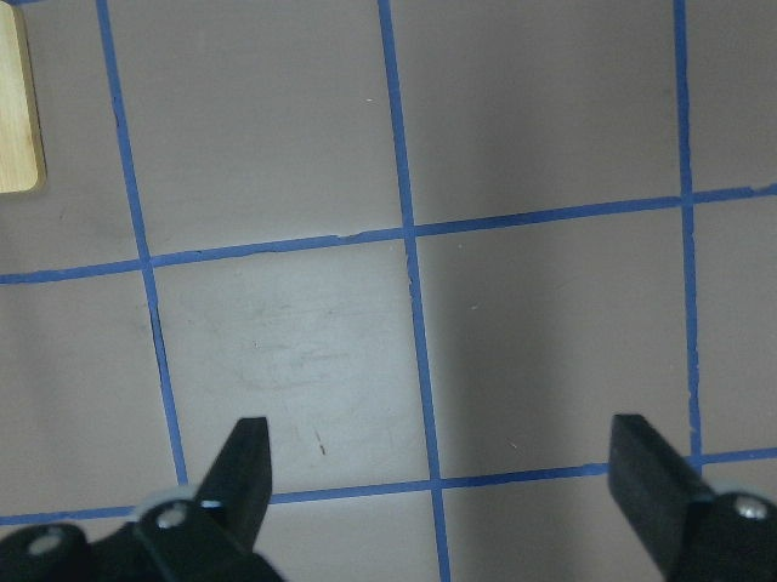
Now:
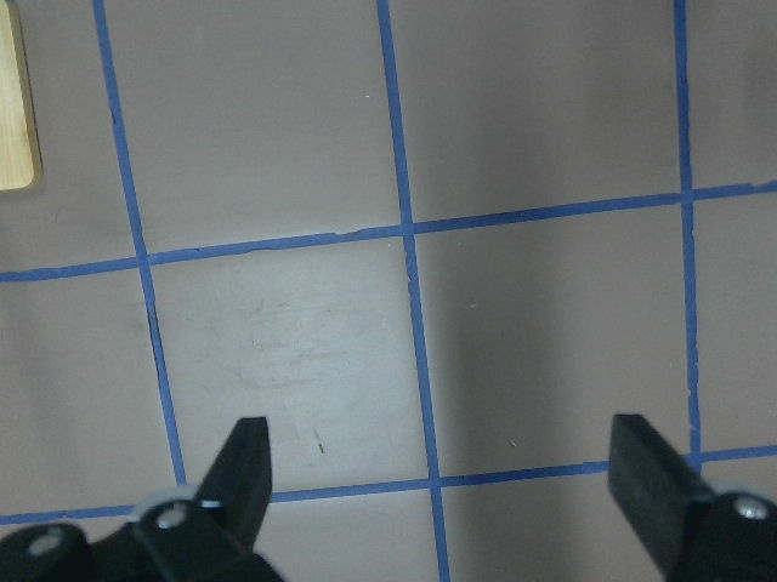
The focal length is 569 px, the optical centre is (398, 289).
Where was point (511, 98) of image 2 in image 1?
[512, 102]
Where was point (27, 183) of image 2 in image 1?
[31, 186]
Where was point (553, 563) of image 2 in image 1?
[553, 565]
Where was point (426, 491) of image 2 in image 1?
[427, 493]
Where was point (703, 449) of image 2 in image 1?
[704, 451]
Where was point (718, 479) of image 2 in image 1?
[718, 480]
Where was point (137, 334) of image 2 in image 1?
[140, 335]
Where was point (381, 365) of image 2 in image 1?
[383, 367]
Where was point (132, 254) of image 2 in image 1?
[135, 256]
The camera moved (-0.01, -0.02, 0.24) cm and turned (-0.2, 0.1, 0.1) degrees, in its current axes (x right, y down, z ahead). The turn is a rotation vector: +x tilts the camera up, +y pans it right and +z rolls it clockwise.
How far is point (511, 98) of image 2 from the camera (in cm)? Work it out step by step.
In image 1: (512, 102)
Lens distortion: small
With the camera's turn undone = (512, 102) rotated by (0.2, -0.1, -0.1) degrees = (511, 100)
Disparity in y = 100 - 98 = 2 px, too small to triangulate
Depth: about 47.3 cm
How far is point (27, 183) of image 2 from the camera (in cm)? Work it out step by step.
In image 1: (31, 186)
Lens distortion: small
With the camera's turn undone = (31, 186) rotated by (0.2, -0.1, -0.1) degrees = (29, 184)
Disparity in x = 29 - 27 = 2 px, too small to triangulate
Depth: about 49.0 cm
